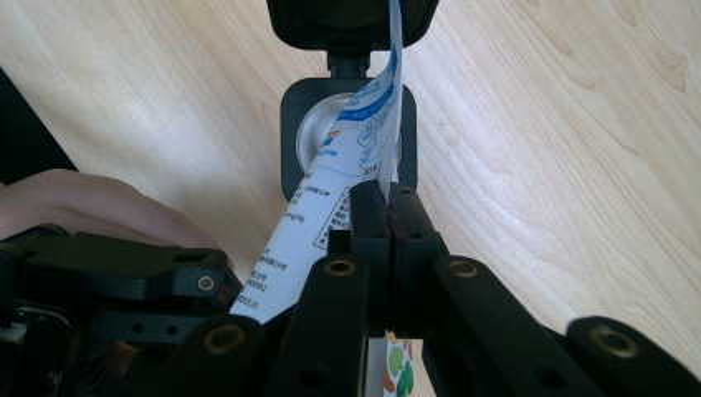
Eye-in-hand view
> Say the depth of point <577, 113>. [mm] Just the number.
285
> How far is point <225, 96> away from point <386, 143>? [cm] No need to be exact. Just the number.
19
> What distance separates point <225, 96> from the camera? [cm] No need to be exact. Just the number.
27
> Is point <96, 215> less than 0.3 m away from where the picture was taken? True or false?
true
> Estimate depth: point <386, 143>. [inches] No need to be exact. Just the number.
5
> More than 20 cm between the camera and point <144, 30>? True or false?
true
